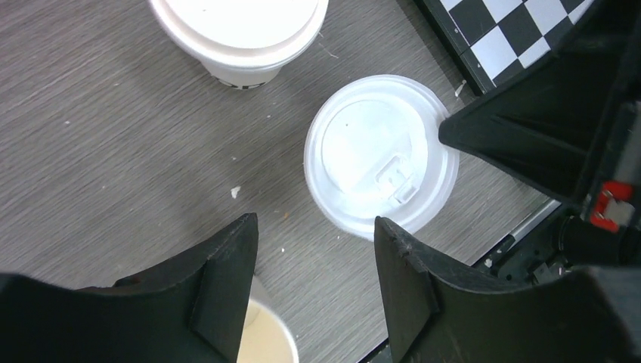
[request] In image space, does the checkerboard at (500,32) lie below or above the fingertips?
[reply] above
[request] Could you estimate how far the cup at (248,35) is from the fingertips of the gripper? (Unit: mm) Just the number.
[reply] 93
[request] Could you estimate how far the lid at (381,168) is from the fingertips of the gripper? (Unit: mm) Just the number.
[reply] 65
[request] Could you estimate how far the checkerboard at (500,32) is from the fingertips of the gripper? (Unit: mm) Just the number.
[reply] 270
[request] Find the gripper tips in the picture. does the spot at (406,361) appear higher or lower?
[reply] lower
